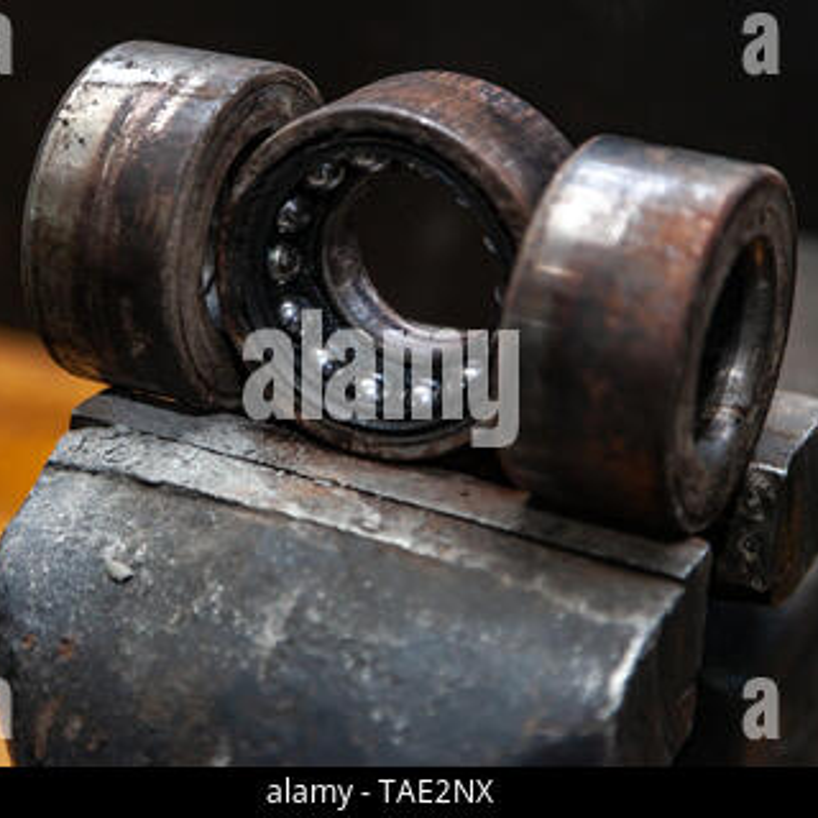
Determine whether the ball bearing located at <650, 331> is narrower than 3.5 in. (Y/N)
Y

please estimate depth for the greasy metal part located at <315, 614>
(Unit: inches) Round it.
16 in

